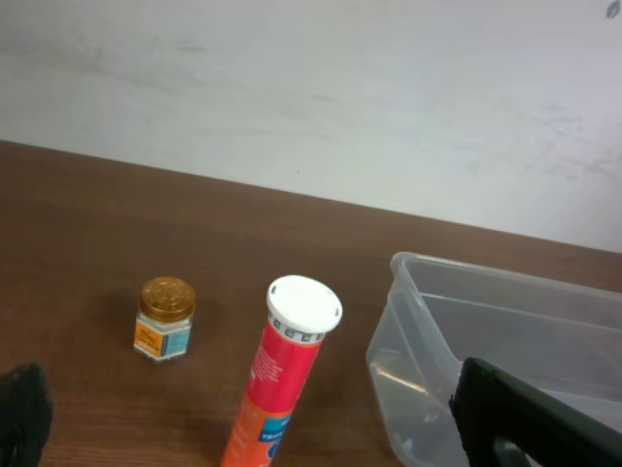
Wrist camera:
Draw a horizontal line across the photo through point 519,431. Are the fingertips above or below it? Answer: Above
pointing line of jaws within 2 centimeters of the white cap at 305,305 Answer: No
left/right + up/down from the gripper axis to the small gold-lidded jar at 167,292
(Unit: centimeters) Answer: Left: 6.3 centimeters and down: 9.7 centimeters
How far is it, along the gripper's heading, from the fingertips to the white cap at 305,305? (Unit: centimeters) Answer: 7.8 centimeters
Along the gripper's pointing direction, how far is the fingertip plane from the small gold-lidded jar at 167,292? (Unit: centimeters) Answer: 18.1 centimeters
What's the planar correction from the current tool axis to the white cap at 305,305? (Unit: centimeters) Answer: Right: 2.2 centimeters and down: 3.4 centimeters
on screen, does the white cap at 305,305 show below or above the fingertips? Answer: Above
